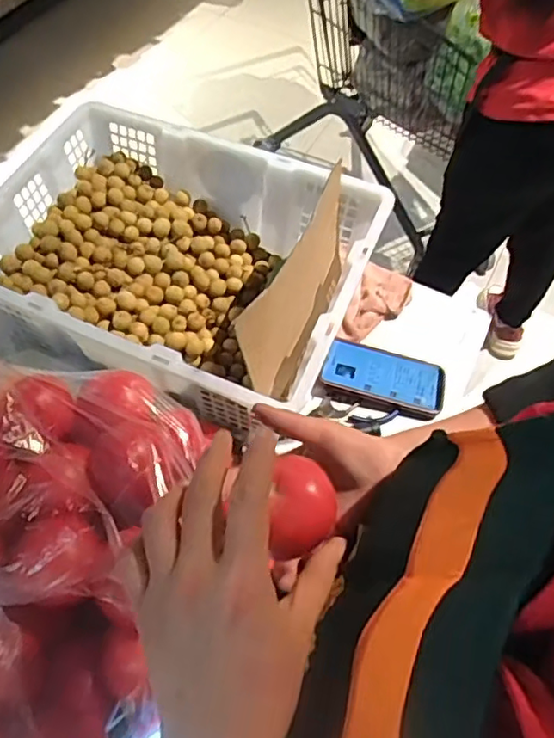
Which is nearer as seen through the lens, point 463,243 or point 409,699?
point 409,699

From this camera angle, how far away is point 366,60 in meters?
1.53

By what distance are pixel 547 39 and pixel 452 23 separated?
19.46 inches

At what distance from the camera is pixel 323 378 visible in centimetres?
78.8

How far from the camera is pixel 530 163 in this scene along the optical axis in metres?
1.11

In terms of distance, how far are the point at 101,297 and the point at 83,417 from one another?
1.183 feet

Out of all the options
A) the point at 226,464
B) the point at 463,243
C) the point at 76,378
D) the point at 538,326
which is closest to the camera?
the point at 226,464

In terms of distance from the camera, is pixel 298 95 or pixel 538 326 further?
pixel 298 95

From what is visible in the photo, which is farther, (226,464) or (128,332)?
(128,332)

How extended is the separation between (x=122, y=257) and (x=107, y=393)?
14.50 inches

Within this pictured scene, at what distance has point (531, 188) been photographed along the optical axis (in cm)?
118.5

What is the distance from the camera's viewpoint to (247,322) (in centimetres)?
59.6

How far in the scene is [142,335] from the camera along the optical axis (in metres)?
0.76

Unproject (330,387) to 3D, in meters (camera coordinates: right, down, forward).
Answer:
(0.069, 0.023, 0.788)

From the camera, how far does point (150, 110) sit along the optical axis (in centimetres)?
238.7

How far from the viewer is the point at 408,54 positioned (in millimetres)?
1423

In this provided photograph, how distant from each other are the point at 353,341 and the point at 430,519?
51.7cm

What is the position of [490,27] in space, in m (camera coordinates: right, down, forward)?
(0.324, -0.520, 0.908)

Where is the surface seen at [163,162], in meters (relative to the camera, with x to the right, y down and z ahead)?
(-0.169, -0.307, 0.858)

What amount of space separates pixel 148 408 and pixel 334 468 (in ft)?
0.51

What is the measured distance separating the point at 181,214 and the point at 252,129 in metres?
1.56

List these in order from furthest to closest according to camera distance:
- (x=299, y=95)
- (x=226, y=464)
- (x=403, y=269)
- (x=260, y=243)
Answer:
(x=299, y=95) > (x=403, y=269) > (x=260, y=243) > (x=226, y=464)

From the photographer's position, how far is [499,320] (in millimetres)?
1685
